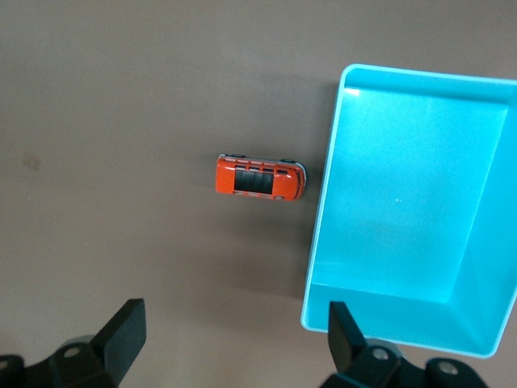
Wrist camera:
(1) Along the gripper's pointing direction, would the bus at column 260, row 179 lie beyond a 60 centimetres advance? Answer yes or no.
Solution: no
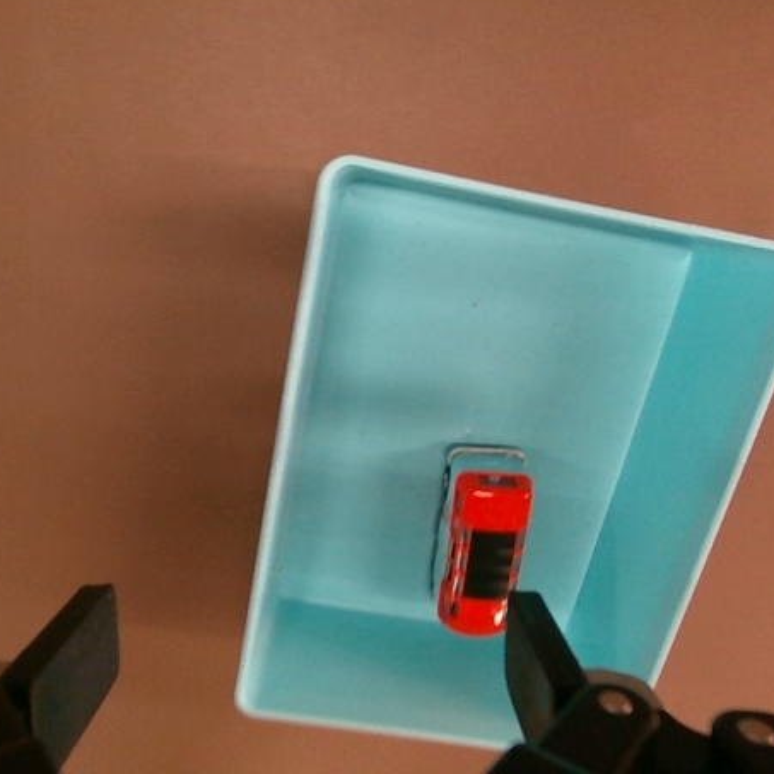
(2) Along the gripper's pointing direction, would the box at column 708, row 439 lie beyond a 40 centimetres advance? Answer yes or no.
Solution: no
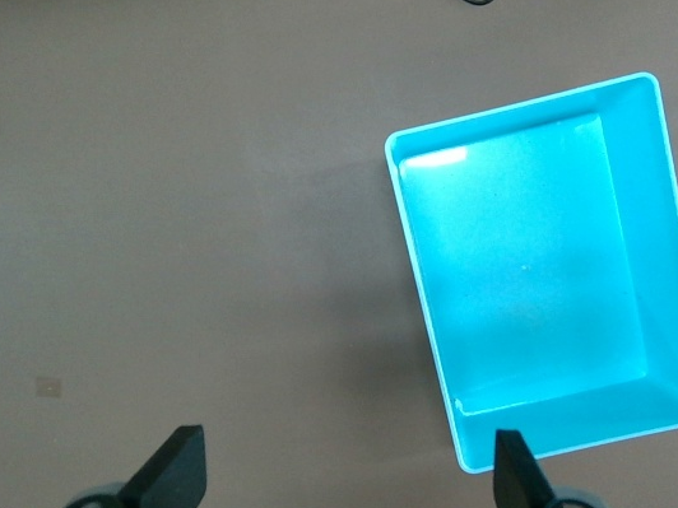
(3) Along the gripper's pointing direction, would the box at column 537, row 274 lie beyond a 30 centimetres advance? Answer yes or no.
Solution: yes
